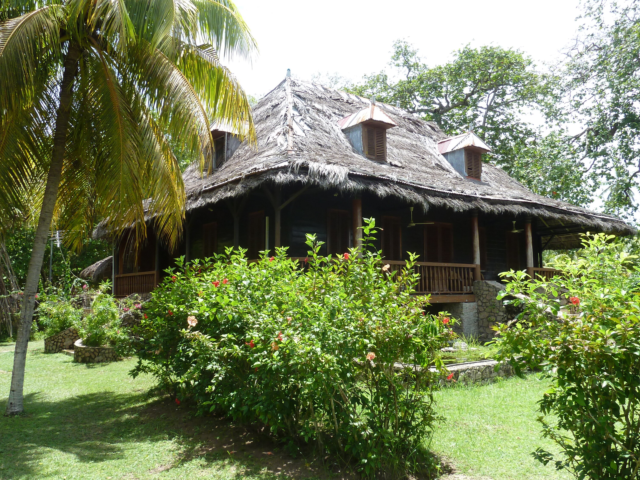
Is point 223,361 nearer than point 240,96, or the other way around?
point 223,361

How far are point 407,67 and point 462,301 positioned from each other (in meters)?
20.6

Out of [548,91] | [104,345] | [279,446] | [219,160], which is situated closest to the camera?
[279,446]

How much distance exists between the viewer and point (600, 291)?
10.9ft

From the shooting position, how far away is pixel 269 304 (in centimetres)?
502

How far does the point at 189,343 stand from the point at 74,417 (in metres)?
2.19

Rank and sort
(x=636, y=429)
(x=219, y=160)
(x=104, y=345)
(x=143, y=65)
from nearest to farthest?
(x=636, y=429) < (x=143, y=65) < (x=104, y=345) < (x=219, y=160)

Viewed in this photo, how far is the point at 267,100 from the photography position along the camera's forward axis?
51.3ft

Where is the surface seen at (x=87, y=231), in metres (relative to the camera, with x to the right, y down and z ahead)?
(-4.17, -0.15, 9.35)

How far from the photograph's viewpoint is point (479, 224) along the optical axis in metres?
16.1

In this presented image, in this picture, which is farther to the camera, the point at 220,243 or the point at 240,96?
the point at 220,243

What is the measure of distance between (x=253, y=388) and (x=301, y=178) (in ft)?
16.7

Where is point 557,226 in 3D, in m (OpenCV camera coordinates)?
(7.54, -0.42, 16.61)

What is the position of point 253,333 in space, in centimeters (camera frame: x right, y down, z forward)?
(-59, 83, 464)

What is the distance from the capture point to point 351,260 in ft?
16.0

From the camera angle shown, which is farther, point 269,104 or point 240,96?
point 269,104

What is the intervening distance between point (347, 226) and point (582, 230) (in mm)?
8773

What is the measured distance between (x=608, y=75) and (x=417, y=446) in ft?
61.3

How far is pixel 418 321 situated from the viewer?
177 inches

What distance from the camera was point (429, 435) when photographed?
464 cm

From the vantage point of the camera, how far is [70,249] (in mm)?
10356

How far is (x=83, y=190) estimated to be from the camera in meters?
8.54

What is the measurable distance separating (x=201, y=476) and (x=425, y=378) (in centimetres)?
212
